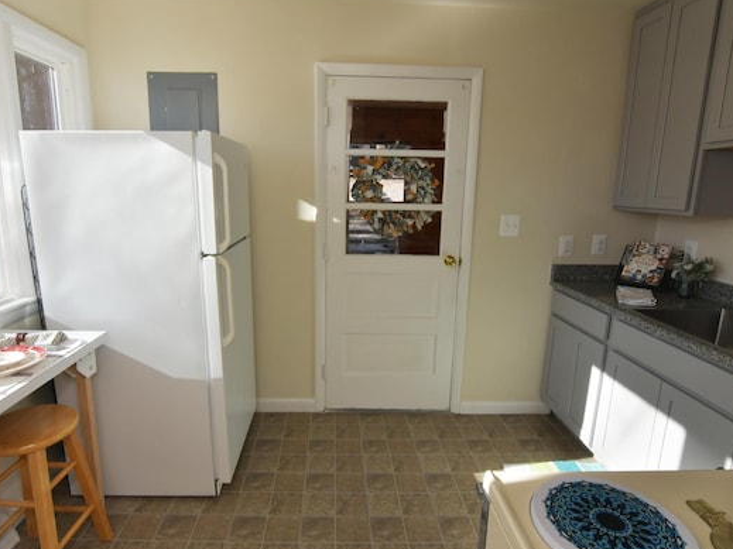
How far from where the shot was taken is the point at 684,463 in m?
1.83

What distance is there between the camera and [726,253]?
2370 millimetres

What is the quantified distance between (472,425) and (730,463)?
138 cm

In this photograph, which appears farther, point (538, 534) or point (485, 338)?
point (485, 338)

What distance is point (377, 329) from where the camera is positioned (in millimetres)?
2852

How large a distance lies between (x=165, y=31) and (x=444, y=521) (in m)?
2.88

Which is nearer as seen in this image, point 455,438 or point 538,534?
point 538,534

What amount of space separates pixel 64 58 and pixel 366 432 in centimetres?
265

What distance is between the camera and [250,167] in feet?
8.52

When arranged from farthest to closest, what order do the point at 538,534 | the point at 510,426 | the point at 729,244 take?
the point at 510,426, the point at 729,244, the point at 538,534

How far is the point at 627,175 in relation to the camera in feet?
8.66

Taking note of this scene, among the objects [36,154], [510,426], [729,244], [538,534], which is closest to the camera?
[538,534]

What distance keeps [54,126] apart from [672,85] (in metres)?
3.16

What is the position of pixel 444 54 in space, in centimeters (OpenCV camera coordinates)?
(44, -125, 257)

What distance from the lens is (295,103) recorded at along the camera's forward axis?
8.38ft

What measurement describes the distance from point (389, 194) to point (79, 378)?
1.86m

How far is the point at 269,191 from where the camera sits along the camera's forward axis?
2624mm

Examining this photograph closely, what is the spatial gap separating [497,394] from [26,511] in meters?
2.60

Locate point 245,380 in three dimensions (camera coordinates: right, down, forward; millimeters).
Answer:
(-681, 592, 2443)

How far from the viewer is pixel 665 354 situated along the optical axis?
75.5 inches

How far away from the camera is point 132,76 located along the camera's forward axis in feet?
8.05

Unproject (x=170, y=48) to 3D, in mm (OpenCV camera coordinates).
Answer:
(-1090, -1250, 2444)
